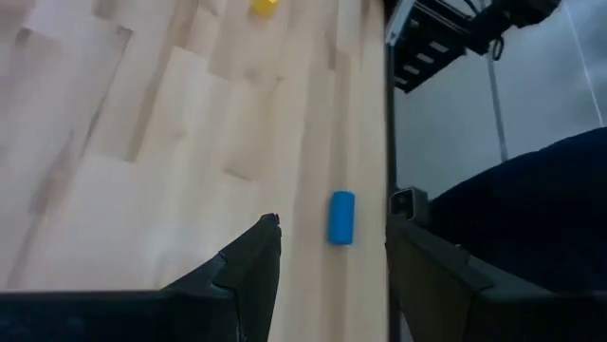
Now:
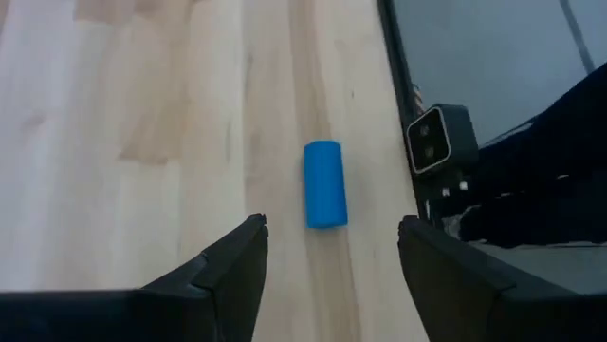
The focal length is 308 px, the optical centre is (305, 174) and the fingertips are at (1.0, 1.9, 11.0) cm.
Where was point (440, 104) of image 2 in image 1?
[414, 187]
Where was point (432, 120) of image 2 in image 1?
[407, 195]
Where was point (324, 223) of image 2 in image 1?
[339, 240]
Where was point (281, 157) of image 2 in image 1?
[316, 194]
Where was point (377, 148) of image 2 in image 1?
[373, 202]
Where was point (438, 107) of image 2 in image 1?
[412, 189]
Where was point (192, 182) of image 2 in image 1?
[263, 198]
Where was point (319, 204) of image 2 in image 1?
[339, 229]
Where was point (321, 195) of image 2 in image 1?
[341, 224]
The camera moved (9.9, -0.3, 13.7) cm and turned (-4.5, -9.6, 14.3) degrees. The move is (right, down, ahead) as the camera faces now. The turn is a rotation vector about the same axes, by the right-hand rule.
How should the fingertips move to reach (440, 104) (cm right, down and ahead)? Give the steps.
Same point in image 1: (414, 187)
Lens distortion: small
Without the rotation = (414, 187) rotated by (4.5, 9.6, -14.3) degrees = (473, 127)
Shift in x = 473 - 440 = 33 px
Pixels from centre = 473 - 305 = 168 px
Depth = (focal length × move right - pixels from centre × move ahead) / shift = (308 × 9.9 - 168 × 13.7) / 33 = (3049.2 - 2301.6) / 33 = 747.6 / 33 = 22.7 cm
Right of the camera = (x - centre x) × depth / focal length = (440 - 305) × 22.7 / 308 = 9.9 cm
Down from the camera = (y - centre y) × depth / focal length = (104 - 174) × 22.7 / 308 = -5.2 cm
From the fingertips = (right, down, depth) - fingertips = (9.9, -5.2, 22.7) - (1.0, 1.9, 11.0) = (8.9, -7.1, 11.7) cm
Would the fingertips close on that exact spot? no
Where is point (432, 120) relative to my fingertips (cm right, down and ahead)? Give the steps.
Same point in image 1: (407, 195)
Lens distortion: small
Without the rotation = (407, 195) rotated by (4.5, 9.6, -14.3) degrees = (467, 137)
Shift in x = 467 - 432 = 35 px
Pixels from centre = 467 - 305 = 162 px
Depth = (focal length × move right - pixels from centre × move ahead) / shift = (308 × 9.9 - 162 × 13.7) / 35 = (3049.2 - 2219.4) / 35 = 829.8 / 35 = 23.7 cm
Right of the camera = (x - centre x) × depth / focal length = (432 - 305) × 23.7 / 308 = 9.8 cm
Down from the camera = (y - centre y) × depth / focal length = (120 - 174) × 23.7 / 308 = -4.2 cm
From the fingertips = (right, down, depth) - fingertips = (9.8, -4.2, 23.7) - (1.0, 1.9, 11.0) = (8.8, -6.1, 12.7) cm
Would the fingertips close on that exact spot? no
